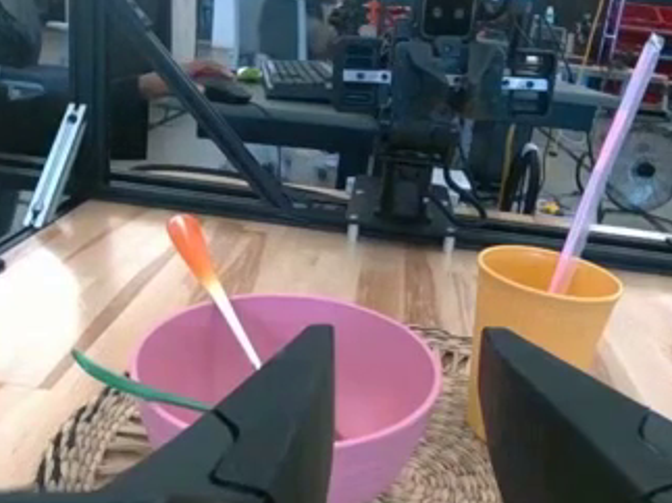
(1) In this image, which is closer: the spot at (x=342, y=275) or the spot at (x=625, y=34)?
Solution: The spot at (x=342, y=275).
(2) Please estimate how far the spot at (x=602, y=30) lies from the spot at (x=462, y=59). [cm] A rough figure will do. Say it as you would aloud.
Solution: Four hundred ninety-three centimetres.
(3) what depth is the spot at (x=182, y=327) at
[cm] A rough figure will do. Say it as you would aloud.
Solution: Thirty-six centimetres.
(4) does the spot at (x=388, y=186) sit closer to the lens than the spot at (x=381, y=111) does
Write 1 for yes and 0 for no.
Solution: 0
